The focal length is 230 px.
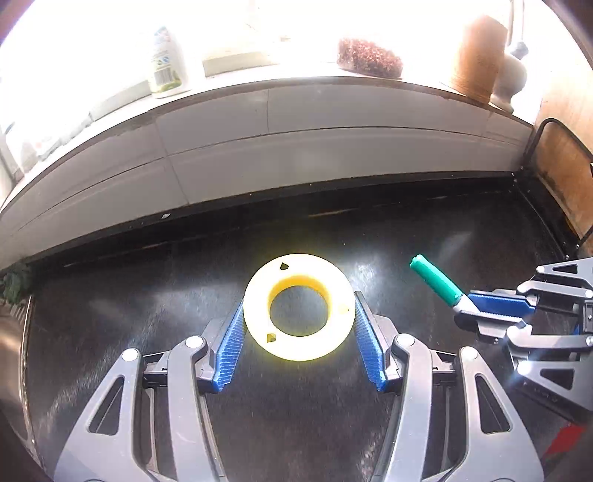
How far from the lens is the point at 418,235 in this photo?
0.914 feet

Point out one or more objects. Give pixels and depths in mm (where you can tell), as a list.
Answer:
- black countertop (259, 426): 152 mm
- wooden panel (563, 159)
- white tiled wall (297, 148): 237 mm
- jar (478, 56)
- marker (436, 280): 138 mm
- yellow plastic spool (256, 315): 106 mm

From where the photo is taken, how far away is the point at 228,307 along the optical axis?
0.227 meters

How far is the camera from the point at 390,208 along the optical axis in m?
0.309

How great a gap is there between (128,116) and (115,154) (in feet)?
0.148

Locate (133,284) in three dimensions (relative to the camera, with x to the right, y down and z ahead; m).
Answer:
(-0.218, 0.059, 0.241)

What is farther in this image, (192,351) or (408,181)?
(408,181)

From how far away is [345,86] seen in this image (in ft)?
0.610

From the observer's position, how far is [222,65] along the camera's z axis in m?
0.205

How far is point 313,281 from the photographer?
0.122 metres

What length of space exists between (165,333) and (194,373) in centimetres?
19.2

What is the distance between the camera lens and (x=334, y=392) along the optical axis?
17.3 centimetres

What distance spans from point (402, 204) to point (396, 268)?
0.383ft

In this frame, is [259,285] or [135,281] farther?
[135,281]

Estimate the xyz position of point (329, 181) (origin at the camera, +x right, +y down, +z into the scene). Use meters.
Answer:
(0.041, -0.075, 0.281)

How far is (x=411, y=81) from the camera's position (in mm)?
192

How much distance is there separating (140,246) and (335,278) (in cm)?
29.4

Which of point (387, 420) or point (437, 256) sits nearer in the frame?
point (387, 420)
